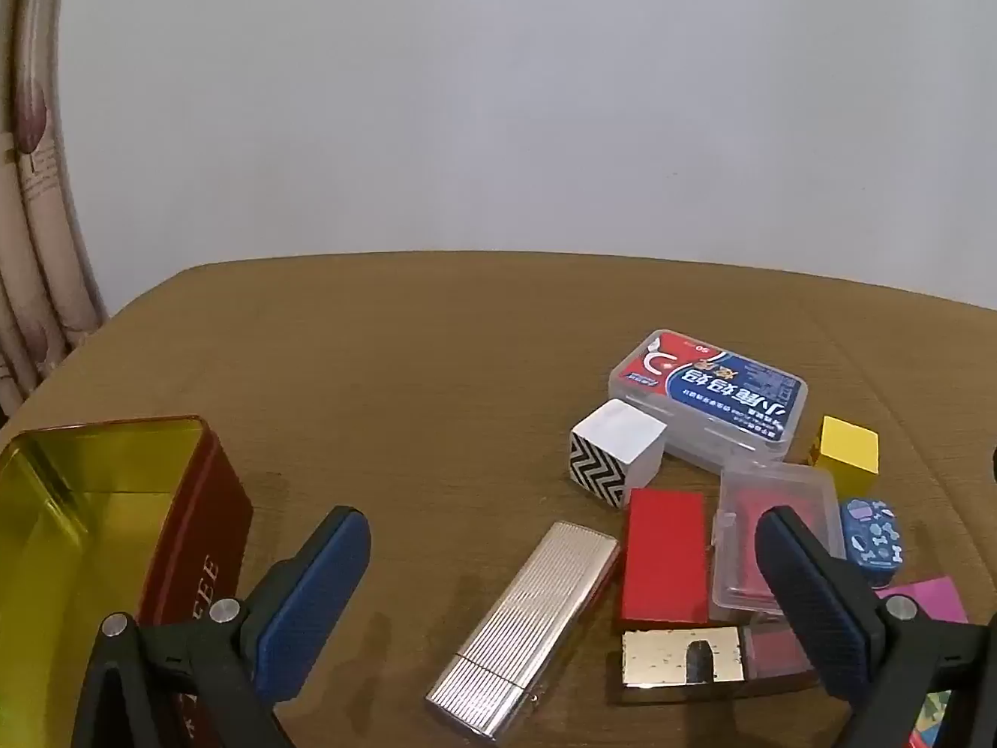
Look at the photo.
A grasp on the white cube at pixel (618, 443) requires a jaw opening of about 3.5 cm.
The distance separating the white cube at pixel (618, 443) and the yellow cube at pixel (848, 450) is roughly 9.3 cm.
